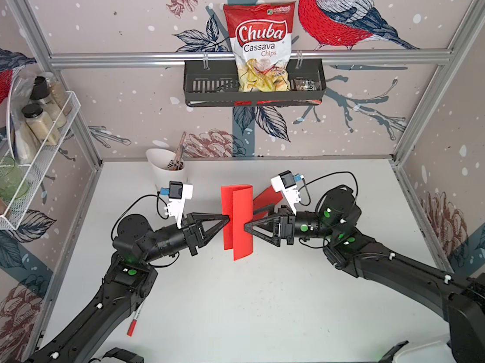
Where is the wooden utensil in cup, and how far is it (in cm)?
(174, 164), 111.1 cm
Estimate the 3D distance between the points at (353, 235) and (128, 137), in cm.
89.3
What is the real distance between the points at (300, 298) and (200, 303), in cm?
27.9
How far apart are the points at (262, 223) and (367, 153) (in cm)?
82.8
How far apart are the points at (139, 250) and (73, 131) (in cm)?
74.0
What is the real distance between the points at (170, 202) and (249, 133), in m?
0.650
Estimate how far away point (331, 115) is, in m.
1.170
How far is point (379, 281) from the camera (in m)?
0.580
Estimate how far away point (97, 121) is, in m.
1.154
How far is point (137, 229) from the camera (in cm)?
57.4
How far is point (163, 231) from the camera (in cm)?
65.0
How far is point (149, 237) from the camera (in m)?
0.587
